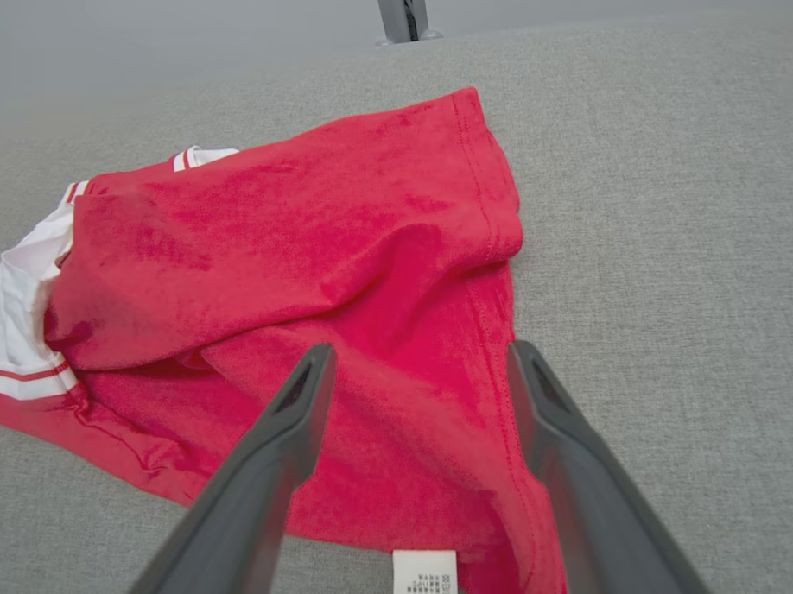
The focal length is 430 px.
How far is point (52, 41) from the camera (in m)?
0.657
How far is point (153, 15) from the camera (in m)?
0.623
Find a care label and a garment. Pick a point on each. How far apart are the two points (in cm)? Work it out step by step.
Care label: at (426, 569), depth ≈ 16.0 cm
Garment: at (333, 238), depth ≈ 21.7 cm
Offset in the image plane ≈ 13.8 cm
Depth offset = 21.7 - 16.0 = 5.7 cm
Total distance = √(offset in the image plane² + depth offset²) = √(13.8² + 5.7²) = 14.9 cm
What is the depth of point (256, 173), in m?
0.235
